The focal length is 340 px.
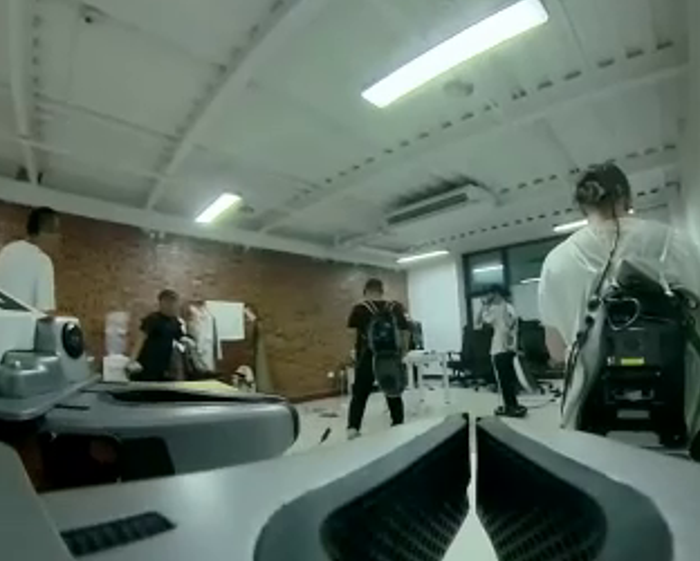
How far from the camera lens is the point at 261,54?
75.78 inches

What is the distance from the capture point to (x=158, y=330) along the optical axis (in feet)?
12.409

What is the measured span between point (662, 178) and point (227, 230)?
5926mm

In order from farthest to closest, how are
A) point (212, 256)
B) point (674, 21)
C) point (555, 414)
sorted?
point (212, 256) > point (555, 414) > point (674, 21)

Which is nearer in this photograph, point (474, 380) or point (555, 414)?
point (555, 414)

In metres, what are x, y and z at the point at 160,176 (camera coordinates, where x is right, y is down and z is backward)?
(-2.119, -1.071, -3.675)

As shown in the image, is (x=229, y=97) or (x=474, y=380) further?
(x=474, y=380)

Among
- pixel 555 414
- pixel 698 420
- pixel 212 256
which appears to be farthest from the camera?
pixel 212 256

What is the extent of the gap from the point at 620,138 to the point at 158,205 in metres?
5.757

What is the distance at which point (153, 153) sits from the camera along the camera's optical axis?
11.067 ft

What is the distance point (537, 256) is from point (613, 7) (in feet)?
11.597

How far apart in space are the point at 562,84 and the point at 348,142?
201.2 centimetres

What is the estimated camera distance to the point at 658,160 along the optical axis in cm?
260.1

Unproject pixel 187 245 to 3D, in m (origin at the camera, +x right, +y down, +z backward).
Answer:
(-2.232, -0.437, -4.758)

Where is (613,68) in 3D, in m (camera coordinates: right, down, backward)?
(1.818, -1.579, -1.690)

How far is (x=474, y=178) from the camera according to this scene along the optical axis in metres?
3.761

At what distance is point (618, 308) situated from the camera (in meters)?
0.575

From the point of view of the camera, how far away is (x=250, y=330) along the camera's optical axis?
15.875 feet

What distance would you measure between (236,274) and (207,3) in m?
3.696

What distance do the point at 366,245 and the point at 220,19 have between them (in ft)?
12.446

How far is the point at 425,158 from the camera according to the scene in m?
3.089

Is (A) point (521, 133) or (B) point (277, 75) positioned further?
(A) point (521, 133)

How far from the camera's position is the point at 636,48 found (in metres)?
1.487
